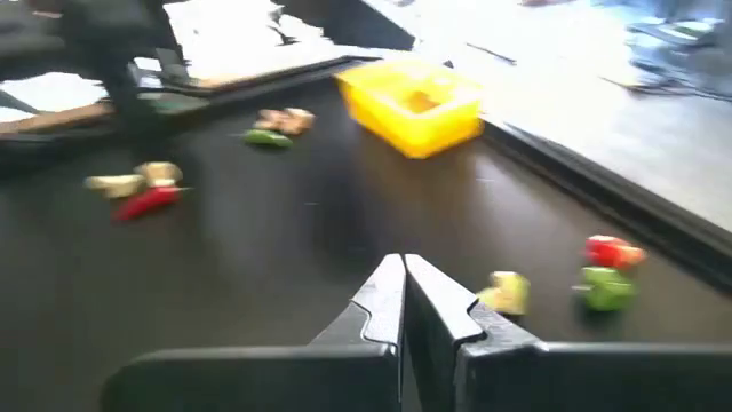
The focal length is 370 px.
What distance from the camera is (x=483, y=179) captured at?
372mm

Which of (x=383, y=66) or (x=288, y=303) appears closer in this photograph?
(x=288, y=303)

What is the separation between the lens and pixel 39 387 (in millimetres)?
232

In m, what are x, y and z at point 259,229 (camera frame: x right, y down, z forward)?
(-0.104, 0.020, 0.336)

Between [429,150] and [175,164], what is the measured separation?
0.298 meters

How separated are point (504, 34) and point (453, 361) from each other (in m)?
4.028

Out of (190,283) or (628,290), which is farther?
(190,283)

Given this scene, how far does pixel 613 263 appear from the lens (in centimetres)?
25.7

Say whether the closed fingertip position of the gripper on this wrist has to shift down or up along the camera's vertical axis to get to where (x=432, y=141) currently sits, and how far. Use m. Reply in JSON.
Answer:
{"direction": "up", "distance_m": 0.089}

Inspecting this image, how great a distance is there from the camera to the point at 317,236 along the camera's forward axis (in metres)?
0.323

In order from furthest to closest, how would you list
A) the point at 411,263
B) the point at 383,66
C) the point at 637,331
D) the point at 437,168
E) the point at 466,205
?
the point at 383,66 → the point at 437,168 → the point at 466,205 → the point at 637,331 → the point at 411,263

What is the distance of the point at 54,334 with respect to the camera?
26.1 cm

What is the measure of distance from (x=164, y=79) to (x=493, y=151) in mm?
483

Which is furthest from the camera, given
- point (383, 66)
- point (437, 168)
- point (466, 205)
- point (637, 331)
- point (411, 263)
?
point (383, 66)

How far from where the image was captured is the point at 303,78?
0.575 m

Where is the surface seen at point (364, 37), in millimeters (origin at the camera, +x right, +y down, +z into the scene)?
(-8, -146, 314)

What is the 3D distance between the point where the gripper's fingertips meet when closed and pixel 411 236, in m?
0.208

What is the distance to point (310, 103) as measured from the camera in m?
0.546

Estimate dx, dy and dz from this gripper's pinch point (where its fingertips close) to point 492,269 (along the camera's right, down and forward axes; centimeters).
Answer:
(8.1, 2.9, 17.4)

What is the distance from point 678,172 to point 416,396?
2127 mm

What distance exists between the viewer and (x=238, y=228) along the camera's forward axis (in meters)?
0.337

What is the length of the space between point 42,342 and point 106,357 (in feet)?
0.180

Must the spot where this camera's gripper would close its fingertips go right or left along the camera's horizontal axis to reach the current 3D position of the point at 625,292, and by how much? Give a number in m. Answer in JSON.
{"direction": "right", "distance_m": 0.153}

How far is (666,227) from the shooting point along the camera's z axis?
28.5cm

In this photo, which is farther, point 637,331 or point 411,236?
point 411,236

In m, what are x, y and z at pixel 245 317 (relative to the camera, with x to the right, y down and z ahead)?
(-0.092, 0.079, 0.263)

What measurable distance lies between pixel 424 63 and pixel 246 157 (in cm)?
26.0
